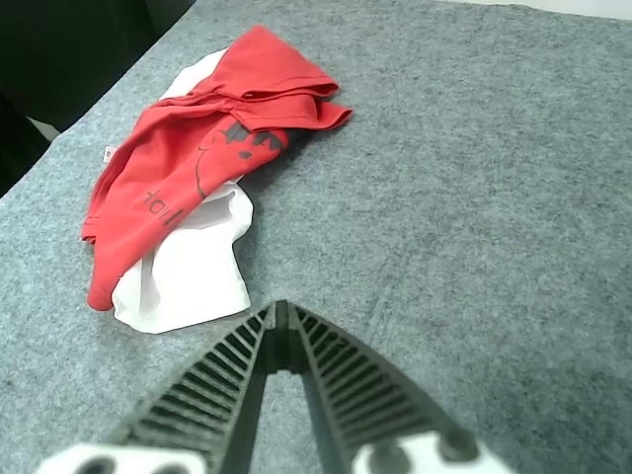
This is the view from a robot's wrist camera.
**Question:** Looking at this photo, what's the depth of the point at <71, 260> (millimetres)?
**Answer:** 372 millimetres.

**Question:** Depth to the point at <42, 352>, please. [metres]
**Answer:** 0.328 metres.

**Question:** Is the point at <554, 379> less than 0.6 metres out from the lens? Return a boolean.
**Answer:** True

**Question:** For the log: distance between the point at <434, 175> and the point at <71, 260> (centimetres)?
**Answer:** 30.5 centimetres.

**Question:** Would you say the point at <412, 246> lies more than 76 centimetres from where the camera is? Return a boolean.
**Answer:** False

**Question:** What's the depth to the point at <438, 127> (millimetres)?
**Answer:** 381 millimetres.

